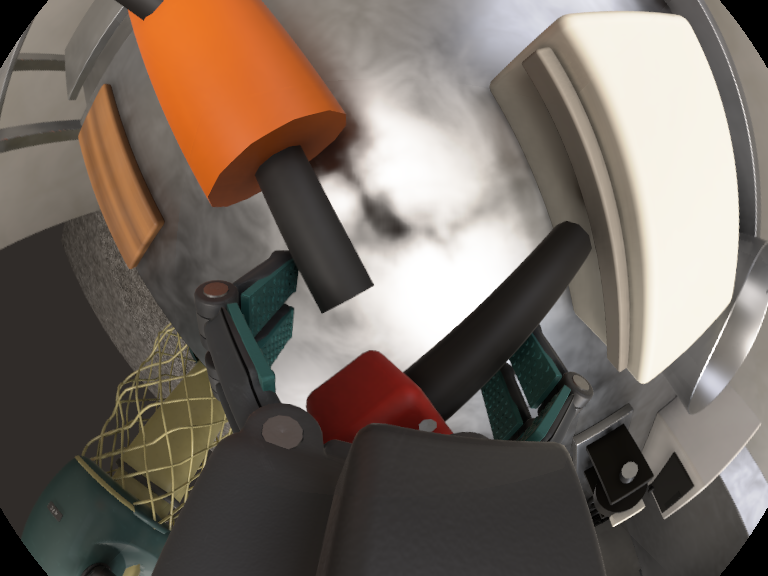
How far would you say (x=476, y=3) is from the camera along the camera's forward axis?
12.0 cm

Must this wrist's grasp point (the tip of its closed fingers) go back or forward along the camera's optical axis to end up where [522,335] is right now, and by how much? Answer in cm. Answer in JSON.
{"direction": "back", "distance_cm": 4.0}

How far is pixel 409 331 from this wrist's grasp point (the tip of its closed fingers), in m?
0.11

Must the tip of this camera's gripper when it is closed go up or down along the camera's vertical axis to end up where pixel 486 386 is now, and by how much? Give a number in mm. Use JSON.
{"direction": "down", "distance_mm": 34}

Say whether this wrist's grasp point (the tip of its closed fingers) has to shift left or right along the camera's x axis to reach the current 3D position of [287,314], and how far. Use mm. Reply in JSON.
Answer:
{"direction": "left", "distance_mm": 57}

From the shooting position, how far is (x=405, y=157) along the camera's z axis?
0.18 meters

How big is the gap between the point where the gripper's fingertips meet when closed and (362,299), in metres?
0.10

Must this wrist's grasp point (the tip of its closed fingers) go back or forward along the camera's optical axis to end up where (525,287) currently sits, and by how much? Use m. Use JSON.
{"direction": "back", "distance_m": 0.035}

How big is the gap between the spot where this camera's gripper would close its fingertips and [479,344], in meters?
0.05

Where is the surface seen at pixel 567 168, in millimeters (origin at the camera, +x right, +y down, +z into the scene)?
(111, -73, 124)

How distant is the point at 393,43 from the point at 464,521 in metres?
0.25

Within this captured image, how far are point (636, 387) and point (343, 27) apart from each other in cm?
59.0

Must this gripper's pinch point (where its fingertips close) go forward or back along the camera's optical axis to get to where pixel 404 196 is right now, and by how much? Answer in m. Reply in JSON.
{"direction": "forward", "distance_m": 0.063}

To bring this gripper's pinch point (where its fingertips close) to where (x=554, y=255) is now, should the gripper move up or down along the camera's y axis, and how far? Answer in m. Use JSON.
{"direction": "up", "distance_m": 0.036}

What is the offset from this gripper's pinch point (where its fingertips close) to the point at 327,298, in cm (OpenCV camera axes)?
(-3.0, -1.7, -3.3)

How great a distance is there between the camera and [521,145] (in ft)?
0.54

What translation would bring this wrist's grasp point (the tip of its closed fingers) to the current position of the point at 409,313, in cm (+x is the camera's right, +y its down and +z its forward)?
(1.4, 0.2, 10.4)

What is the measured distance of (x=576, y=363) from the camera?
252 millimetres

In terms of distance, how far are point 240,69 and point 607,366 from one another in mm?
436

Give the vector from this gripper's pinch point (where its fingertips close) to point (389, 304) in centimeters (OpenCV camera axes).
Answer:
(-0.4, -0.6, 10.1)
